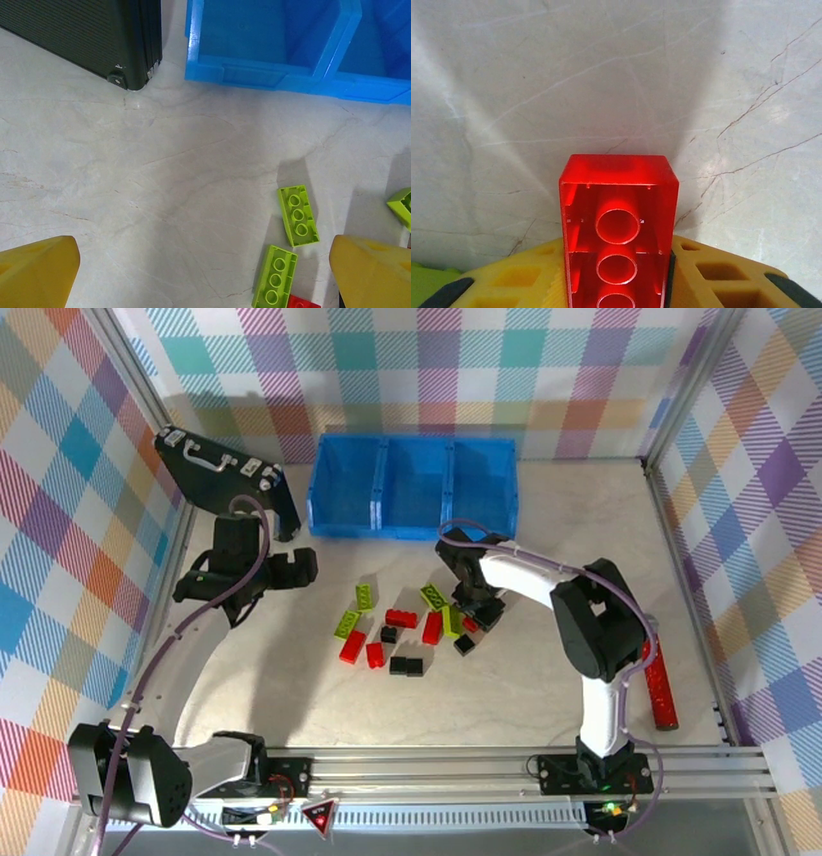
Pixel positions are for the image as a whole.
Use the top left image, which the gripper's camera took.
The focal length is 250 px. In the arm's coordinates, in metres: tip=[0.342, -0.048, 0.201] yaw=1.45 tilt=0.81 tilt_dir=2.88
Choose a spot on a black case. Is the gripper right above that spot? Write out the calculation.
Black case: at (96, 38)
Going straight down, the gripper lands at: (177, 247)
Error right in the image ≈ -0.080 m
Error up in the image ≈ 0.173 m
Image right, in the arm's axes = (cos(yaw), sin(yaw)) = (cos(1.45), sin(1.45)) = (0.121, 0.993)
Image up, in the arm's axes = (-sin(yaw), cos(yaw)) = (-0.993, 0.121)
Move = error right · image right + error up · image up = -0.080 · (0.121, 0.993) + 0.173 · (-0.993, 0.121) = (-0.181, -0.059) m
Target = tip + move = (0.342, -0.048) + (-0.181, -0.059) = (0.161, -0.107) m
Distance to move = √((-0.181)² + (-0.059)²) = 0.190 m
Lined up (within 0.02 m)? 0.190 ≥ 0.02, so no
